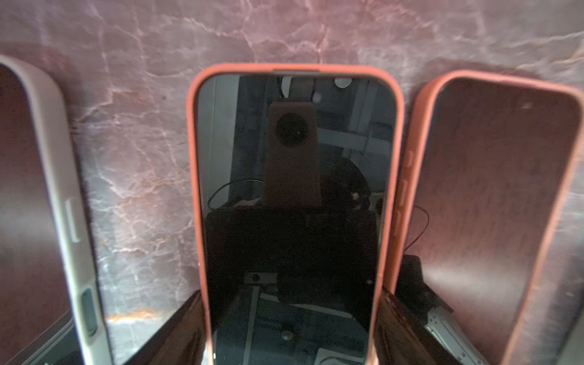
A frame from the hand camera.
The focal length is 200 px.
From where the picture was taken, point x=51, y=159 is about 3.0 in away.
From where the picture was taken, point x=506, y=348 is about 4.5 in away.
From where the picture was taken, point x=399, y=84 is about 3.6 in away.
